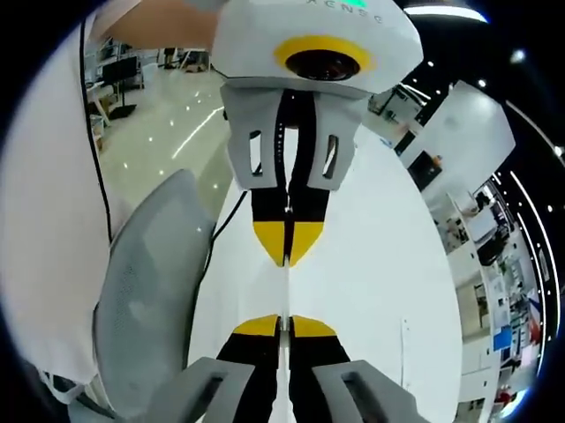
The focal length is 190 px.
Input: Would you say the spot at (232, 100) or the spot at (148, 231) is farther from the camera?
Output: the spot at (148, 231)
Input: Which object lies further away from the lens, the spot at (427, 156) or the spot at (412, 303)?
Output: the spot at (427, 156)
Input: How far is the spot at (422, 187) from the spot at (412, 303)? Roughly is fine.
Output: about 241 centimeters
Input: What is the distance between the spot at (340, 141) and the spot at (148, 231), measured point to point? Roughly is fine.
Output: about 31 centimeters
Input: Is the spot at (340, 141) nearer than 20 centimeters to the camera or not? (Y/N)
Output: Y
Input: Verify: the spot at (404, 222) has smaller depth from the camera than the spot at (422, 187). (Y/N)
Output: Y
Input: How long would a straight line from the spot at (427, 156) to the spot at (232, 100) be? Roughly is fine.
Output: about 298 centimeters
